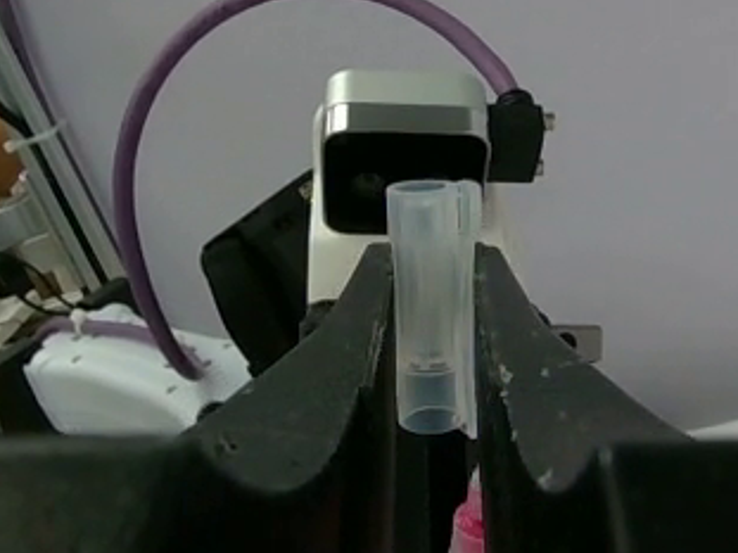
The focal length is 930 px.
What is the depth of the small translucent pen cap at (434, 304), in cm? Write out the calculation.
Physical size: about 3.7 cm
Endpoints: (434, 181), (434, 433)
Size in the image = 433 - 181 = 252 px
Depth = focal length * physical size / size in the image = 930 * 3.7 / 252 = 13.7 cm
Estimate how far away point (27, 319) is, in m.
1.308
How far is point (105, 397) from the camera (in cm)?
45.1
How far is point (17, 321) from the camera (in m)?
1.267
